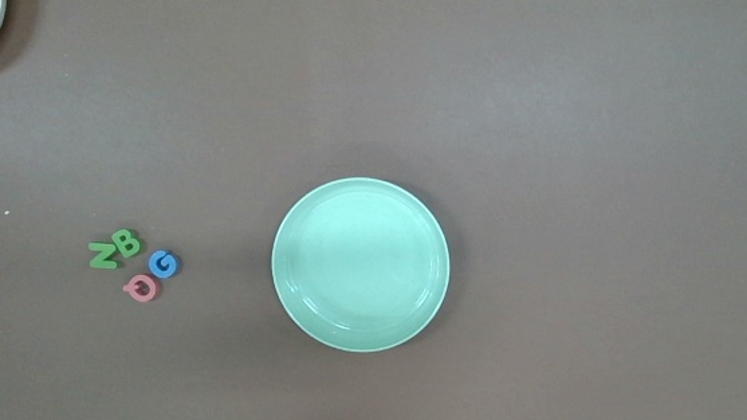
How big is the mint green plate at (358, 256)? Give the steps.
Real size ≈ 19.7 cm
Edges: (272, 264), (448, 264)
Size in the image = 448 - 272 = 176 px
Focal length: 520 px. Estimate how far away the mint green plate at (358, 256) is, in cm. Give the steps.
Distance from the camera = focal length · real size / size in the image = 520 · 19.7 / 176 = 58.2 cm
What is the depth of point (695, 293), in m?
0.61
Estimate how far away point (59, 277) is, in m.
0.61
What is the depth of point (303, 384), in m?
0.63
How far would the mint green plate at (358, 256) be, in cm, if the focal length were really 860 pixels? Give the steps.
Distance from the camera = focal length · real size / size in the image = 860 · 19.7 / 176 = 96.3 cm
